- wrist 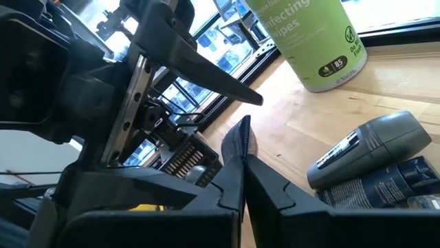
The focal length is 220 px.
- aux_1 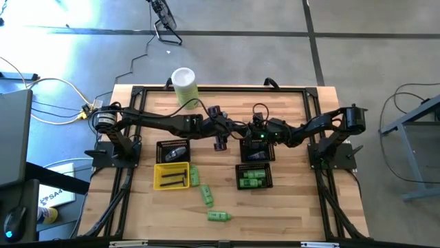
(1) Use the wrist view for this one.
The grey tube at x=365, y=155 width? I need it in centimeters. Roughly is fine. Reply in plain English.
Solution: Close to 4 centimetres.
